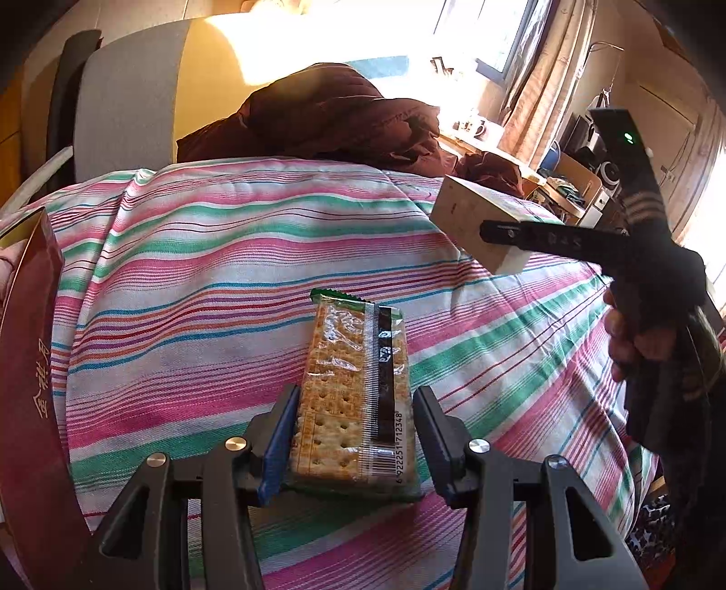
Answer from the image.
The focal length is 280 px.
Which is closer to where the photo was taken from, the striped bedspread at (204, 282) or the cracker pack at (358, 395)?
That would be the cracker pack.

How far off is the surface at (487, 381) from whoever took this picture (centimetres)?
Estimated at 14.8 centimetres.

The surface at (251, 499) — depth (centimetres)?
I'd say 5.7 centimetres.

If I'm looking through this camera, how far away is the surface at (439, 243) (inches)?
The camera is 9.6 inches from the surface at (439, 243).

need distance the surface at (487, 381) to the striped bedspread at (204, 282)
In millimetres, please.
Roughly 171 millimetres in a straight line.

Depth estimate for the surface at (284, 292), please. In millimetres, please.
The surface at (284, 292) sits about 154 millimetres away.

